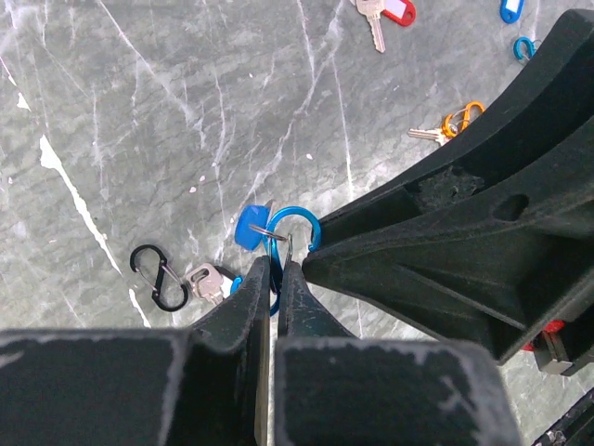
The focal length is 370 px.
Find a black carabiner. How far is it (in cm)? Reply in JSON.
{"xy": [163, 268], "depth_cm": 25.0}
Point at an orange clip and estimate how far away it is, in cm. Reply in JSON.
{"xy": [446, 127], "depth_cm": 32.5}
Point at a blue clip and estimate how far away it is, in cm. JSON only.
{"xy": [529, 42], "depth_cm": 36.1}
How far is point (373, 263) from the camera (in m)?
0.132
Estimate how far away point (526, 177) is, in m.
0.097
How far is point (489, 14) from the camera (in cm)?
35.0
